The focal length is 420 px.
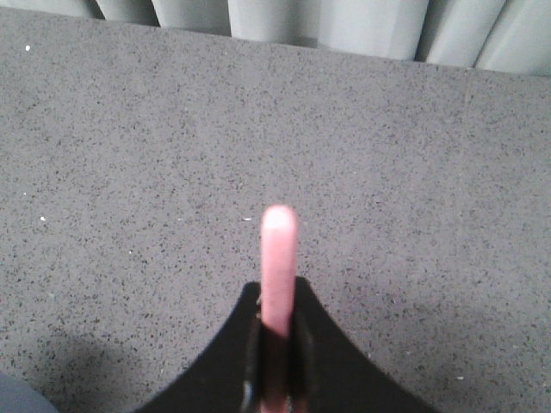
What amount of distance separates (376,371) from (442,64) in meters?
0.389

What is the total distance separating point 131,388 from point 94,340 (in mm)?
42

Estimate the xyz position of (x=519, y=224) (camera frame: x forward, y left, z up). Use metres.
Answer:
(0.313, -0.181, -0.020)

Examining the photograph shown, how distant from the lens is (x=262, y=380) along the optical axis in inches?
2.70

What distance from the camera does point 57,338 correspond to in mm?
286

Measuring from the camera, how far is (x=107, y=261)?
314mm

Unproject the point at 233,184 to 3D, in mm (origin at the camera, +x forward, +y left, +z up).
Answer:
(344, 32, 10)

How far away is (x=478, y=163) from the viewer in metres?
0.341

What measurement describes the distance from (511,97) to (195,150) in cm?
28.0

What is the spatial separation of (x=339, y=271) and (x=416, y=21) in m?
0.235

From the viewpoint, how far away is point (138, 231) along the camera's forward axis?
32.6 cm

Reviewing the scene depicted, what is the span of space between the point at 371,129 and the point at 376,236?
4.01 inches

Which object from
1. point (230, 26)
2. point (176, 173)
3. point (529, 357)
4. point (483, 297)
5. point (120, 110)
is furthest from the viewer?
point (230, 26)

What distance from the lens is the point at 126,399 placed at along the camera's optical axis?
0.264 meters

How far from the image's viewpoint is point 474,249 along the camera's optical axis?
30.4 centimetres

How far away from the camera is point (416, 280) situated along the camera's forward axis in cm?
29.5

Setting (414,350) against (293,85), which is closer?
(414,350)

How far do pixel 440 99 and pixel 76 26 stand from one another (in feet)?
1.250

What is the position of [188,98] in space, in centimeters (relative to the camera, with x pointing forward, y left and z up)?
(39.6, 7.9, 9.1)

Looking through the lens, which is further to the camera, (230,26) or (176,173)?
(230,26)

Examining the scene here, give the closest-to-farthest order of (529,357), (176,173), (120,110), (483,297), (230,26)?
1. (529,357)
2. (483,297)
3. (176,173)
4. (120,110)
5. (230,26)

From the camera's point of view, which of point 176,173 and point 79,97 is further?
point 79,97

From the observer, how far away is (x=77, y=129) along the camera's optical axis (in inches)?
15.08
